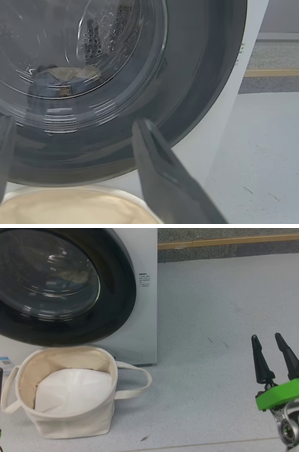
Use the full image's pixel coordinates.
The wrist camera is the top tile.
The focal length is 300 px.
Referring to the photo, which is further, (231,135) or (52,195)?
(231,135)

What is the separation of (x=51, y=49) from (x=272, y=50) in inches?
52.84

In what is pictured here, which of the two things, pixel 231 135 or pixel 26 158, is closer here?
pixel 26 158

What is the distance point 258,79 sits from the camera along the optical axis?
139.1cm

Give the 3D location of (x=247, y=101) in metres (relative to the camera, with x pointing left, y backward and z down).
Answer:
(-0.398, -1.333, -0.046)

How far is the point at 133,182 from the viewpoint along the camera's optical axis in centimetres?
57.9

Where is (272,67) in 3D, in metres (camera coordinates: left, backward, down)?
(-0.521, -1.396, -0.193)

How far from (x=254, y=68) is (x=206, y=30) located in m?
1.018

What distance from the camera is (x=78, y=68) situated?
1.455 feet

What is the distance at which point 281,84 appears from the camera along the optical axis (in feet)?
4.758

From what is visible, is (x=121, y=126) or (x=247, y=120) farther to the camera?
(x=247, y=120)

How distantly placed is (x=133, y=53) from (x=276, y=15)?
4.503ft

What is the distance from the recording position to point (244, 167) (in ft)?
3.216

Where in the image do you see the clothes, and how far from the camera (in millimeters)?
(61,79), 444 millimeters

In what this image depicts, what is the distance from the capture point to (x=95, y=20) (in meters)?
0.407

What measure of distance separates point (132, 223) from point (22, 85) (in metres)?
0.318

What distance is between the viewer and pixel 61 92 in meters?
0.451

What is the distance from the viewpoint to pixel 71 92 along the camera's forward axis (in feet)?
1.498
